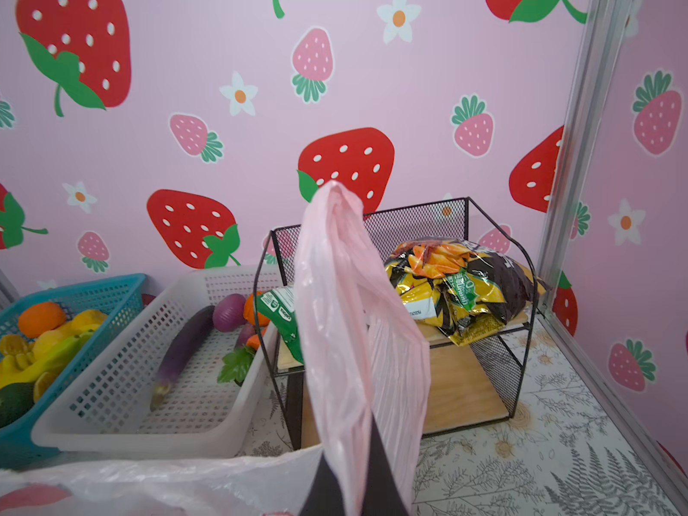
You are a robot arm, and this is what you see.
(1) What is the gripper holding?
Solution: A thin, pale pink plastic bag.
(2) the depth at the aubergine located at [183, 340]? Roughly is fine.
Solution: Depth: 22 inches.
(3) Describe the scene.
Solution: A thin pink plastic bag hangs in front of the camera, with a black mesh rack holding snack packets behind it. To the left are a white basket with vegetables and a blue basket with fruit. The walls are pink with a strawberry and flower pattern.
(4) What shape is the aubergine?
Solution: It is long, slender and slightly curved.
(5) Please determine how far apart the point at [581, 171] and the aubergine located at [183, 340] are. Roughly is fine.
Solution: Roughly 30 inches in a straight line.
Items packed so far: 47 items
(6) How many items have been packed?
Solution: So far, 47 items have been packed.
